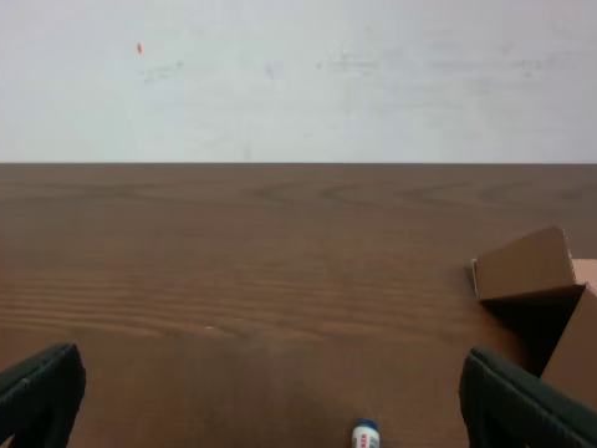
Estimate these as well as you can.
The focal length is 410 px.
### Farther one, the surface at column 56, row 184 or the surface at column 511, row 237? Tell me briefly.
The more distant is the surface at column 56, row 184.

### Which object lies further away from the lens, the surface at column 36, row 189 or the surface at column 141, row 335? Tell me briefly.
The surface at column 36, row 189, by depth.

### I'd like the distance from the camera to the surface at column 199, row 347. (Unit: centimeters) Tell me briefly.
The surface at column 199, row 347 sits about 31 centimeters away.

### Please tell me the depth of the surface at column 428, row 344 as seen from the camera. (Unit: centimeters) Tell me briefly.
It's about 32 centimeters away.

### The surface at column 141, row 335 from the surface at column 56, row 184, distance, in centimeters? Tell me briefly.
It comes to 34 centimeters.

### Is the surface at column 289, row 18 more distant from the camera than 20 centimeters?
yes

